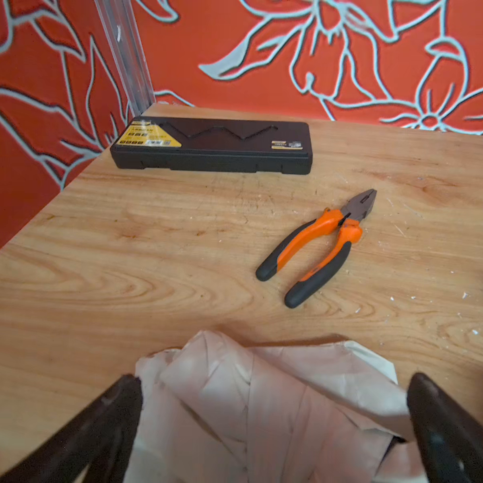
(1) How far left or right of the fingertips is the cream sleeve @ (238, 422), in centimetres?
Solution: left 1.7 cm
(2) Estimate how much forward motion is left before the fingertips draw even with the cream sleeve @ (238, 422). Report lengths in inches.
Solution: 0.6 in
